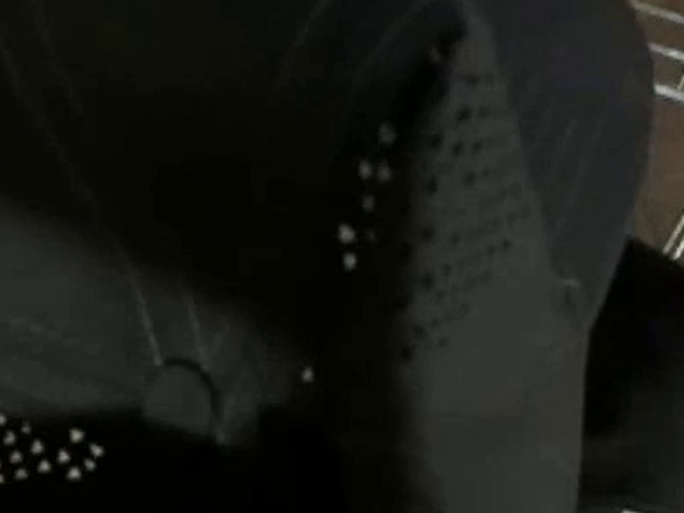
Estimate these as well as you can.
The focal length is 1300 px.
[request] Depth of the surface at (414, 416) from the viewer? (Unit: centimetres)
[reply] 15.3 cm.
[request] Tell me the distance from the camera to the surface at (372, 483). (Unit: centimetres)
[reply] 15.0 cm.
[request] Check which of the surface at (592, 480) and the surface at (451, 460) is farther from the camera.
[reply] The surface at (592, 480).
